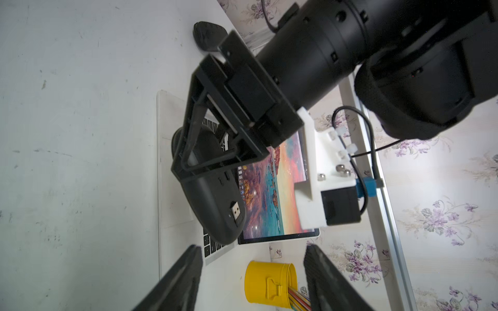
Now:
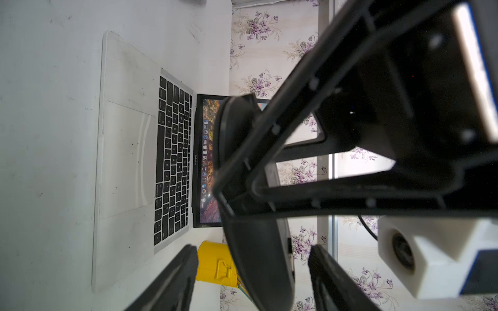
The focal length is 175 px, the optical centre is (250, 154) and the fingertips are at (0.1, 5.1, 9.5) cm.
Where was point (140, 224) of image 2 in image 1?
[192, 236]
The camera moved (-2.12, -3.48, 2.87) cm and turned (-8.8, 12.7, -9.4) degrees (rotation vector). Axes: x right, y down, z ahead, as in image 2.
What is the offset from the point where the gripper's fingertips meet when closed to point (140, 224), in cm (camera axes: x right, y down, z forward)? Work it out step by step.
In image 1: (192, 236)
Lens distortion: small
Corrected for the turn = (192, 236) rotated by (8.8, -12.7, 9.4) degrees = (138, 198)
Shift in y = 198 − 224 = -26 px
Pixels from centre = 198 − 154 = 44 px
Depth = (focal length × move down − pixels from centre × move ahead) / shift = (175 × (-3.48) − 44 × 2.87) / (-26) = (-609 − 126.28) / (-26) = -735.28 / (-26) = 28.3 cm
Right of the camera ≈ -17.8 cm
Down from the camera ≈ 10.6 cm
From the fingertips = (right, down, depth) − fingertips = (-17.8, 10.6, 28.3) − (0.1, 5.1, 9.5) = (-17.9, 5.5, 18.8) cm
Between the fingers? no
